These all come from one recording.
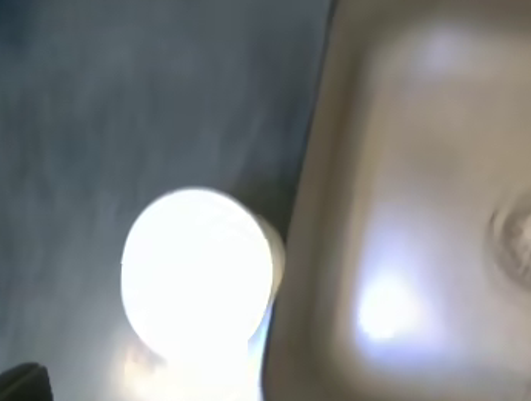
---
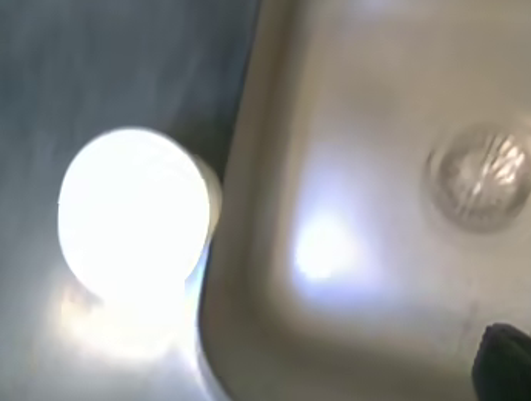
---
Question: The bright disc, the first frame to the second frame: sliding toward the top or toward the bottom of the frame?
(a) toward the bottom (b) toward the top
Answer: (b)

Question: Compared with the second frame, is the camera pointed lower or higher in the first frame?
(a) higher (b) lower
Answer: (a)

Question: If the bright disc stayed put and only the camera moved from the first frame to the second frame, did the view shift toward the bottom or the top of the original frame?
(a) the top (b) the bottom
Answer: (b)

